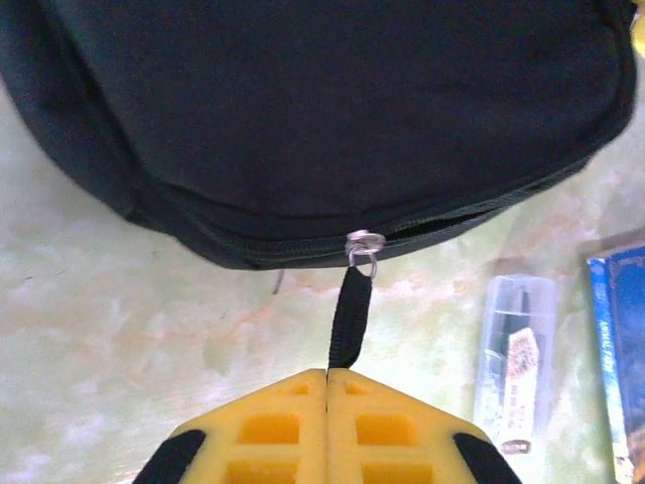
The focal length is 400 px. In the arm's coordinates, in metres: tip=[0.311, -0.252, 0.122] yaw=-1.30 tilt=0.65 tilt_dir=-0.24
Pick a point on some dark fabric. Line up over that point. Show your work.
Dark fabric: at (350, 318)
Going straight down, the gripper lands at: (253, 310)
Error right in the image ~ 0.015 m
Error up in the image ~ 0.008 m (as if seen from straight overhead; perspective puts the point's pixel below the landing spot)
Image right, in the arm's axes = (cos(yaw), sin(yaw)) = (cos(-1.30), sin(-1.30)) = (0.267, -0.964)
Image up, in the arm's axes = (-sin(yaw), cos(yaw)) = (0.964, 0.267)
Move = error right * image right + error up * image up = 0.015 * (0.267, -0.964) + 0.008 * (0.964, 0.267) = (0.012, -0.012) m
New position = tip + move = (0.311, -0.252) + (0.012, -0.012) = (0.323, -0.264) m
Distance to move = sqrt(0.012**2 + (-0.012)**2) = 0.017 m
Lined up already (within 0.02 m)? 0.017 < 0.02, so yes
